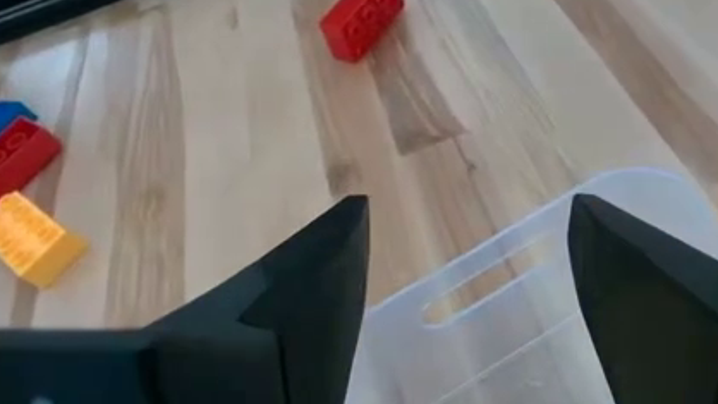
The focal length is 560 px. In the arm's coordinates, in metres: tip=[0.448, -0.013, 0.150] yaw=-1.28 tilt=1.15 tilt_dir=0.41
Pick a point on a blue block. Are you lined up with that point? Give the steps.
Blue block: at (0, 112)
Spot straight below the gripper: below the image
Gap right in the image ≈ -0.346 m
Gap up in the image ≈ 0.217 m
Image right, in the arm's axes = (cos(yaw), sin(yaw)) = (cos(-1.28), sin(-1.28)) = (0.287, -0.958)
Image up, in the arm's axes = (-sin(yaw), cos(yaw)) = (0.958, 0.287)
Move = gap right × image right + gap up × image up = -0.346 × (0.287, -0.958) + 0.217 × (0.958, 0.287) = (0.109, 0.394) m
New position = tip + move = (0.448, -0.013) + (0.109, 0.394) = (0.557, 0.381) m
Length of the move = √(0.109² + 0.394²) = 0.409 m
Lined up (within 0.02 m)? 0.409 ≥ 0.02, so no
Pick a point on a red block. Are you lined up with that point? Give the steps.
Red block: at (19, 153)
Spot straight below the gripper: below the image
Gap right in the image ≈ -0.310 m
Gap up in the image ≈ 0.176 m
Image right, in the arm's axes = (cos(yaw), sin(yaw)) = (cos(-1.28), sin(-1.28)) = (0.287, -0.958)
Image up, in the arm's axes = (-sin(yaw), cos(yaw)) = (0.958, 0.287)
Move = gap right × image right + gap up × image up = -0.310 × (0.287, -0.958) + 0.176 × (0.958, 0.287) = (0.080, 0.347) m
New position = tip + move = (0.448, -0.013) + (0.080, 0.347) = (0.528, 0.334) m
Length of the move = √(0.080² + 0.347²) = 0.356 m
Lined up (within 0.02 m)? 0.356 ≥ 0.02, so no
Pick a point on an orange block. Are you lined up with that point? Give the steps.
Orange block: at (19, 232)
Spot straight below the gripper: below the image
Gap right in the image ≈ -0.279 m
Gap up in the image ≈ 0.114 m
Image right, in the arm's axes = (cos(yaw), sin(yaw)) = (cos(-1.28), sin(-1.28)) = (0.287, -0.958)
Image up, in the arm's axes = (-sin(yaw), cos(yaw)) = (0.958, 0.287)
Move = gap right × image right + gap up × image up = -0.279 × (0.287, -0.958) + 0.114 × (0.958, 0.287) = (0.029, 0.300) m
New position = tip + move = (0.448, -0.013) + (0.029, 0.300) = (0.477, 0.287) m
Length of the move = √(0.029² + 0.300²) = 0.301 m
Lined up (within 0.02 m)? 0.301 ≥ 0.02, so no
